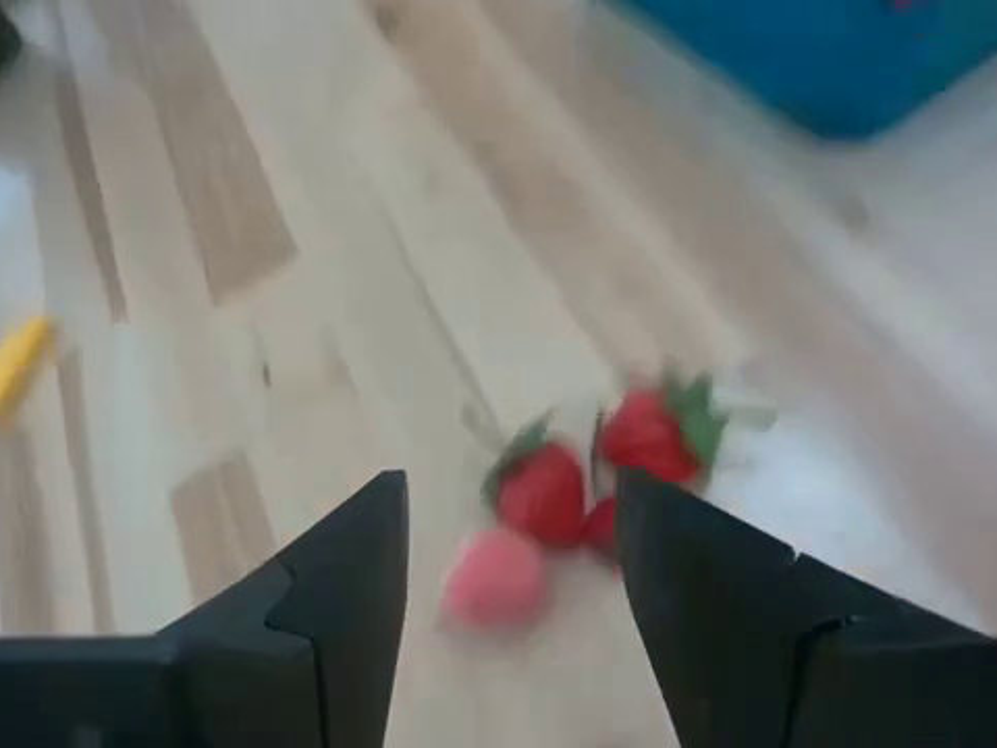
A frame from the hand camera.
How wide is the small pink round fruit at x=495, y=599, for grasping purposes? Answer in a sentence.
The small pink round fruit at x=495, y=599 is roughly 29 millimeters across.
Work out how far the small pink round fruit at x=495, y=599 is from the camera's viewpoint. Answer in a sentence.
The small pink round fruit at x=495, y=599 appears at a camera distance of 195 millimeters.
